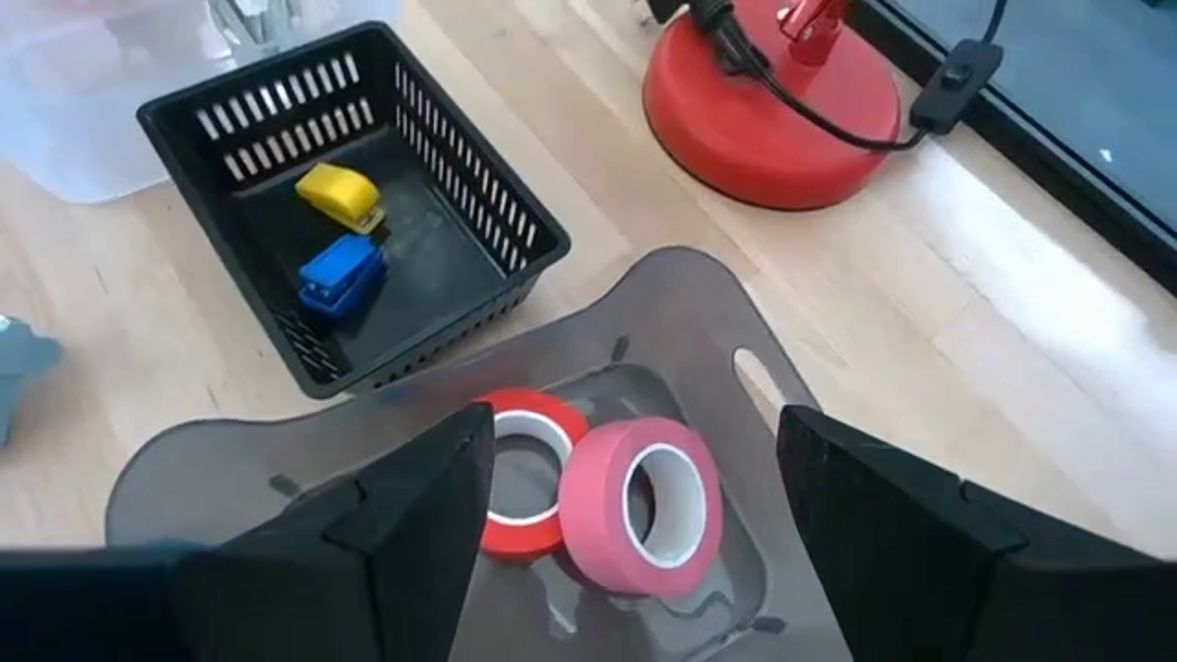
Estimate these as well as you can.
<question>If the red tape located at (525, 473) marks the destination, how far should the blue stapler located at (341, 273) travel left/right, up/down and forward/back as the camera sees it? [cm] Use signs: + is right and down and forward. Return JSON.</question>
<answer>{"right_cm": 8, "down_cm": 8, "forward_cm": -2}</answer>
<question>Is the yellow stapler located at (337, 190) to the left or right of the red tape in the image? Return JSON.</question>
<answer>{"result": "left"}</answer>
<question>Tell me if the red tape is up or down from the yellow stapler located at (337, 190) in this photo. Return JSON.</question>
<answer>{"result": "down"}</answer>
